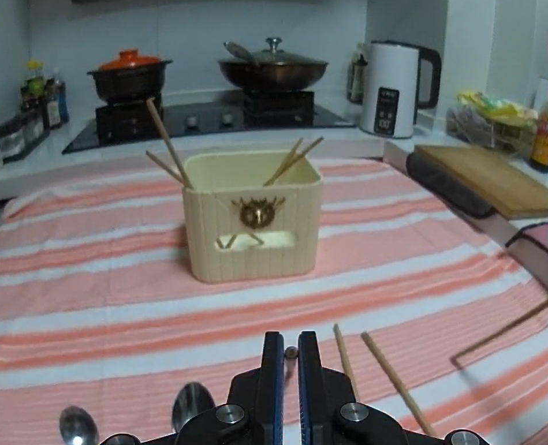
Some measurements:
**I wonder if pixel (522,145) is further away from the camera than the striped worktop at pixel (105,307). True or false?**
true

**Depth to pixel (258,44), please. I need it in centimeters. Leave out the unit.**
119.8

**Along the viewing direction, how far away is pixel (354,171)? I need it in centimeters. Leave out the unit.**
77.4

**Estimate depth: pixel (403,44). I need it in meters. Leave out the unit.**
0.761

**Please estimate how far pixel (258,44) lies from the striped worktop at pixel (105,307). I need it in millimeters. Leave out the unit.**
1118

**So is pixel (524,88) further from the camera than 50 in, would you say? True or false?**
false

